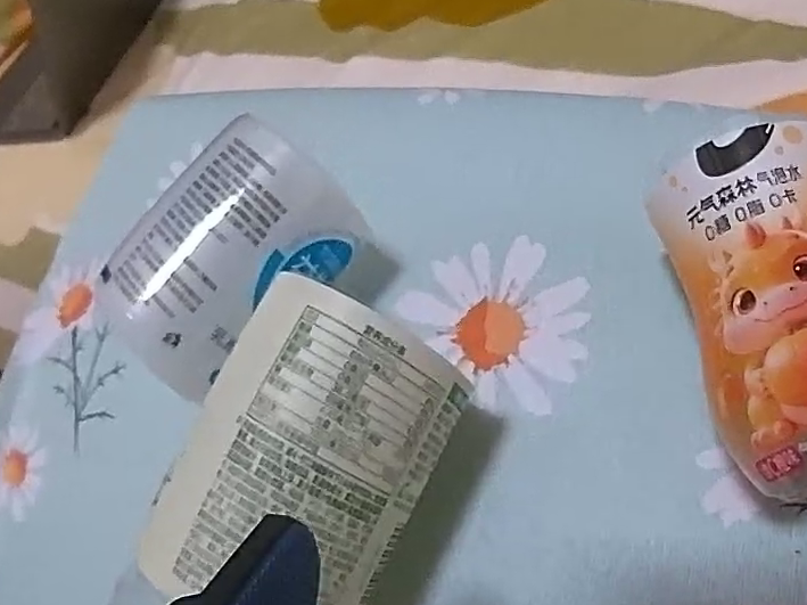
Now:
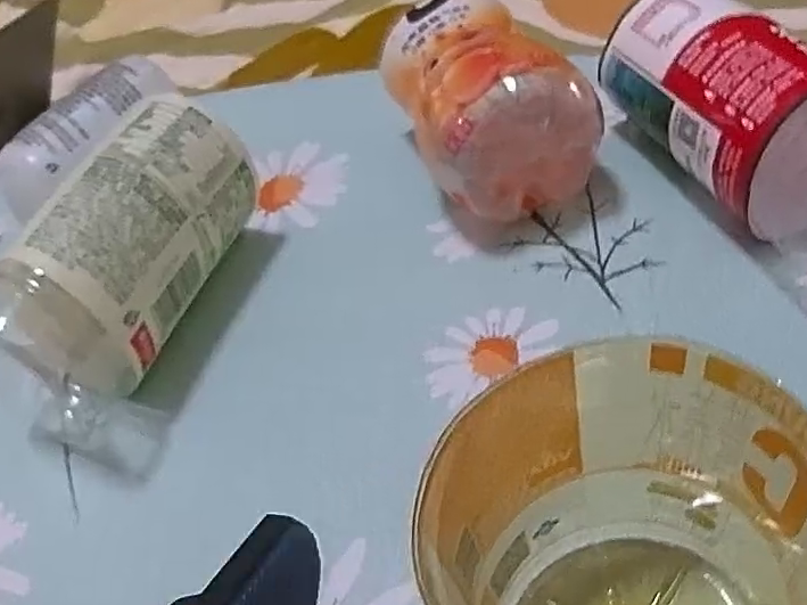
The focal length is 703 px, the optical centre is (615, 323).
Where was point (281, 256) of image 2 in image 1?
[503, 456]
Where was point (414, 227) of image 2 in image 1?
[680, 452]
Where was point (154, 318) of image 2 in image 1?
out of view
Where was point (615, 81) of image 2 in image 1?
out of view
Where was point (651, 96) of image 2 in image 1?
out of view
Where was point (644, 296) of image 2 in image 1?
out of view
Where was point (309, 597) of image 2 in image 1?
on the gripper
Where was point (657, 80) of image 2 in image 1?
out of view
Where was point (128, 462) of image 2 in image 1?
out of view
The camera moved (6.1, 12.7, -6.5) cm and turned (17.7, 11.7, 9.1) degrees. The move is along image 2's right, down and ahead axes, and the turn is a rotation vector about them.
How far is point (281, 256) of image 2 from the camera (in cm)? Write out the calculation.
In image 1: (503, 456)
Lens distortion: too large to triangulate
Depth by eye ~ 23.0 cm
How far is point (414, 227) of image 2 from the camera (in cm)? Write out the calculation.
In image 1: (680, 452)
Lens distortion: small
Without the rotation = (680, 452) rotated by (-17.7, -11.7, -9.1) degrees = (575, 696)
Shift in y = 696 - 227 = 469 px
Pixels from centre = 696 - 323 = 373 px
Depth = (focal length * move down - pixels from centre * move ahead) / shift = (703 * 12.7 - 373 * (-6.5)) / 469 = (8928.1 - (-2424.5)) / 469 = 11352.6 / 469 = 24.2 cm
